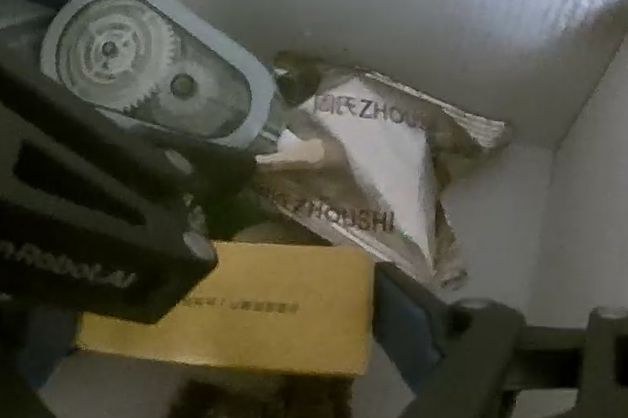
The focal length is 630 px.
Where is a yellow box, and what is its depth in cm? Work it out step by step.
Location: (244, 308)
Edge pixels: (221, 369), (226, 242)
Size in the image = sqrt((226 - 221)^2 + (369 - 242)^2) = 127 px
True size: about 2.6 cm
Distance = focal length * true size / size in the image = 630 * 2.6 / 127 = 12.9 cm
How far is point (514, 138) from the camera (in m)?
0.222
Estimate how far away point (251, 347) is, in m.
0.119
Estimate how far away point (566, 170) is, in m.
0.199
